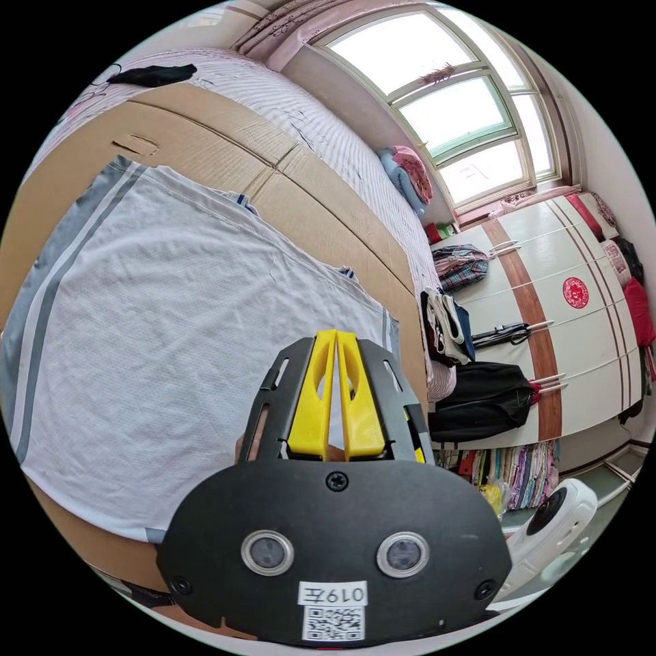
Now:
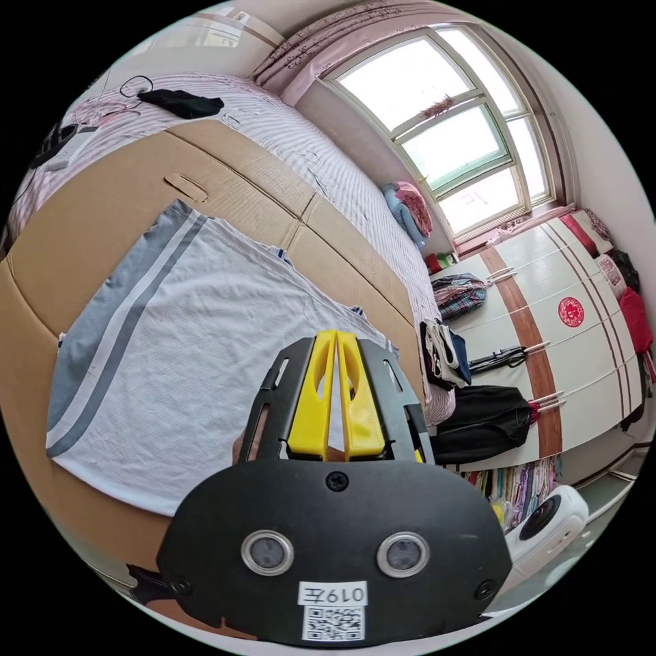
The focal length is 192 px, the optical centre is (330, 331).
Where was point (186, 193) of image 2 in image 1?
[134, 149]
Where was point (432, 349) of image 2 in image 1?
[435, 322]
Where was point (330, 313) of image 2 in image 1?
[308, 273]
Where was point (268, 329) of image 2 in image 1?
[214, 296]
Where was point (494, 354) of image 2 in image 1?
[496, 330]
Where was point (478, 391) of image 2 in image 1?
[479, 368]
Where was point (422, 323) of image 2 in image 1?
[423, 293]
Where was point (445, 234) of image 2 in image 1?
[445, 203]
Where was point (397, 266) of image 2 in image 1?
[395, 230]
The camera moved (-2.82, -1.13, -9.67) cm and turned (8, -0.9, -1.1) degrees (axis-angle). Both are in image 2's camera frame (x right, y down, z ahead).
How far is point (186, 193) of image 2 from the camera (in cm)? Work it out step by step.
Match in image 1: (134, 149)
Lens distortion: too large to triangulate
Depth: about 24.2 cm
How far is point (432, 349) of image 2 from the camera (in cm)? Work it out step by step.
Match in image 1: (435, 322)
Lens distortion: too large to triangulate
Depth: about 84.5 cm
